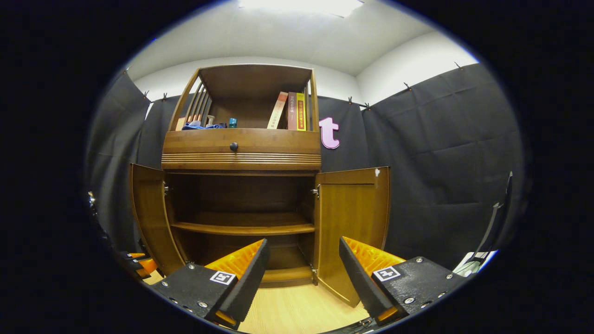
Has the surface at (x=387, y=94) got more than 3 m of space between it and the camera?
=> no
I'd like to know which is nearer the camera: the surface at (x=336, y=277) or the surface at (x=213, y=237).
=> the surface at (x=336, y=277)
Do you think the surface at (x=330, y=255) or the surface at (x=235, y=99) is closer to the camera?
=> the surface at (x=330, y=255)
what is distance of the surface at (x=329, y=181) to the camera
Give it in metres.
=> 0.433 m
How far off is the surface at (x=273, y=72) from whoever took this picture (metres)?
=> 0.592 m
